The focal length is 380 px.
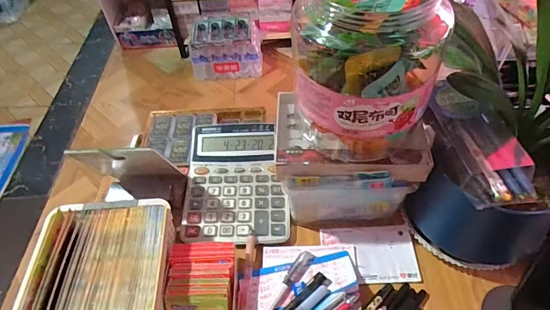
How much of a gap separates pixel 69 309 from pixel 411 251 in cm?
42.3

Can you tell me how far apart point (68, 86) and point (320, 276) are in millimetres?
1762

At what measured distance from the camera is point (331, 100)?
36.1 cm

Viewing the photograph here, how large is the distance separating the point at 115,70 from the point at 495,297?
6.093 ft

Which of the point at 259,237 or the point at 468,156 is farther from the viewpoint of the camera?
the point at 259,237

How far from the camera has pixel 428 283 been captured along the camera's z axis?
0.491 metres

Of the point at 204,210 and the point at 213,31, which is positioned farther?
the point at 213,31

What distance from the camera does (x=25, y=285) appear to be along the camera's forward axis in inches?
16.85

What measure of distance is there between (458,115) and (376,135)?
123 millimetres

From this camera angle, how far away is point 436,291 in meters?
0.484

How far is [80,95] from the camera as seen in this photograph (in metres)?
1.772

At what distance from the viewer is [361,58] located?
32.6cm

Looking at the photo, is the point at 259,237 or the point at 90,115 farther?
the point at 90,115

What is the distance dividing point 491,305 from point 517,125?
0.733ft

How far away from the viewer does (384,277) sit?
495mm

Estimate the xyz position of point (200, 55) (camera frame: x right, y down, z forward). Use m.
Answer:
(-0.357, -0.475, 1.796)

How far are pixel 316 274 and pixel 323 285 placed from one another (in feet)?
0.058

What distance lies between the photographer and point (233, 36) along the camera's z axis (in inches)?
69.06

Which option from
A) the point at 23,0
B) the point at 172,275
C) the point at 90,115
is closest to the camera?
the point at 172,275

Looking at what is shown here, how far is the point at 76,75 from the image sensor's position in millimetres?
1854

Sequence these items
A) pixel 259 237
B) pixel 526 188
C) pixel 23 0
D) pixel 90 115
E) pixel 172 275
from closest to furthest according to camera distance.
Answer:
pixel 526 188 → pixel 172 275 → pixel 259 237 → pixel 90 115 → pixel 23 0

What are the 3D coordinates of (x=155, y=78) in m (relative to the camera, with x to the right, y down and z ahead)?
(-0.599, -0.387, 1.894)

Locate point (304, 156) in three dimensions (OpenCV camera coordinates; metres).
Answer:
(0.035, 0.001, 0.447)
